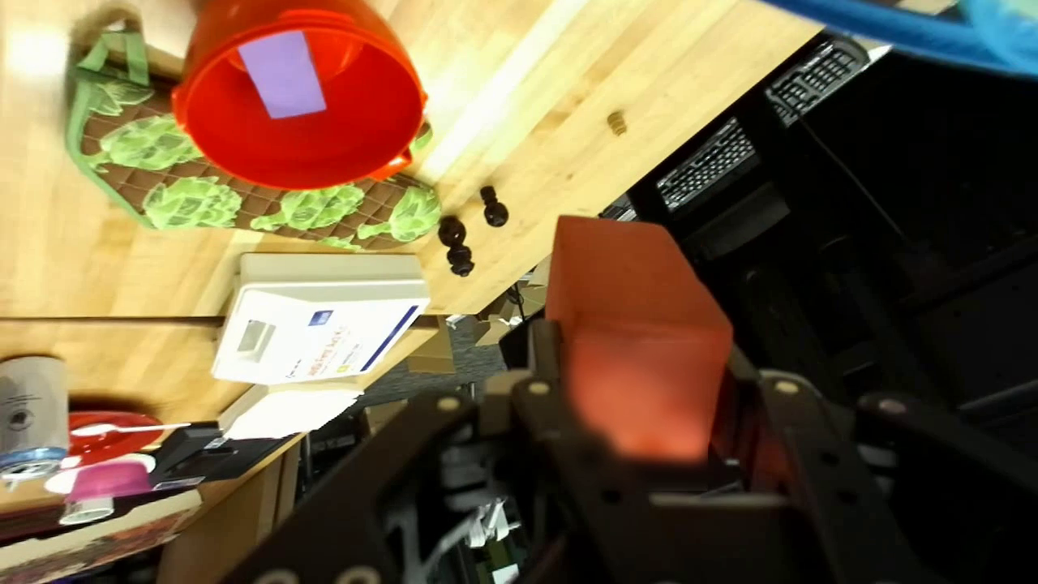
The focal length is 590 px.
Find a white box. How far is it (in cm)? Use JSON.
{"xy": [323, 324], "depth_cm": 64.5}
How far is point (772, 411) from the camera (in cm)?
11.8
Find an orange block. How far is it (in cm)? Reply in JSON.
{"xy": [641, 284], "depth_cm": 16.3}
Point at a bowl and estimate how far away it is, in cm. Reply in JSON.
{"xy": [357, 122], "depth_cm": 40.3}
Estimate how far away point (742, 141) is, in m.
1.046
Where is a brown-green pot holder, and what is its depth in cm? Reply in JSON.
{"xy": [195, 202], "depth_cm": 45.8}
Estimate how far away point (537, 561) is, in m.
0.085
